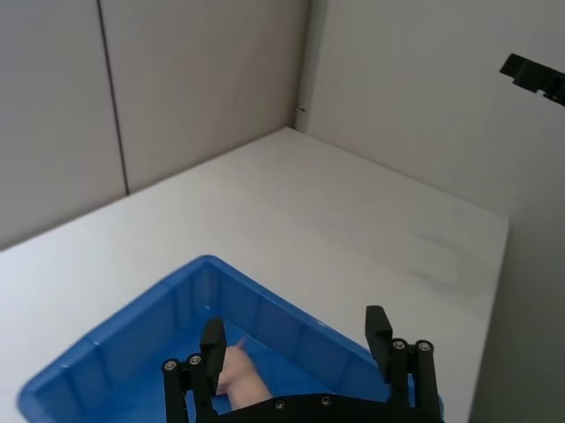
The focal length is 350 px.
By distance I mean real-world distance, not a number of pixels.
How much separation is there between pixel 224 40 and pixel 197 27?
63 millimetres

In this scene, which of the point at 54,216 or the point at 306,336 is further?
the point at 54,216

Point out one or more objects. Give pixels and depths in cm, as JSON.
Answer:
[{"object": "pink doll", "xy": [237, 378], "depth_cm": 29.3}]

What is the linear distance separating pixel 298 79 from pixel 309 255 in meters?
0.464

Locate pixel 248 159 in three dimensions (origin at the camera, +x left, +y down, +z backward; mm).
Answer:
(68, -89, -666)

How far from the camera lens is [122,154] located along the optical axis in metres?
0.486

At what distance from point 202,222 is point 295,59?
0.439 meters

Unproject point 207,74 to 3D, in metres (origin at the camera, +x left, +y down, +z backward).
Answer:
(0.123, -0.211, -0.553)

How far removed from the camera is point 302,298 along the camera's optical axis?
1.328 feet

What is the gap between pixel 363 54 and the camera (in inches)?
26.09

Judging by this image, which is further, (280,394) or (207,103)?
(207,103)

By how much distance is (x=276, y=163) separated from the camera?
2.196 feet

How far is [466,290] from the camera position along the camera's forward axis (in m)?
0.457

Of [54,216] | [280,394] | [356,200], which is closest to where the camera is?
[280,394]

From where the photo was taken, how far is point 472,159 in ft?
2.069

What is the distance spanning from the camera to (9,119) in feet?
1.156

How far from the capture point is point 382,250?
500mm

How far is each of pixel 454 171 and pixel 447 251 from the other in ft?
0.676
